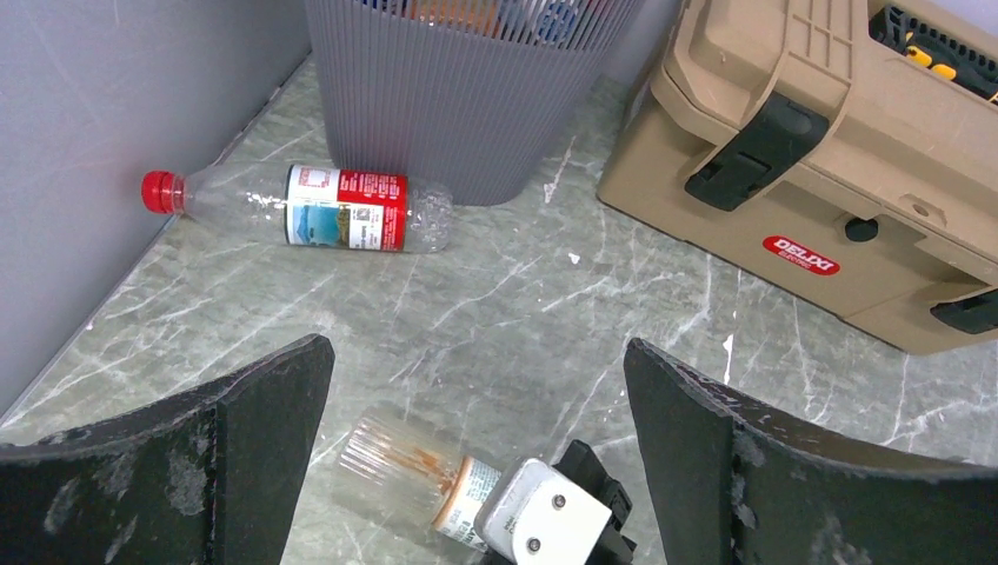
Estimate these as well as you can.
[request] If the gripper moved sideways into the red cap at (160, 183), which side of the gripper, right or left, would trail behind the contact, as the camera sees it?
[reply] Right.
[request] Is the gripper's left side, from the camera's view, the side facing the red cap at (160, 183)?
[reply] Yes.
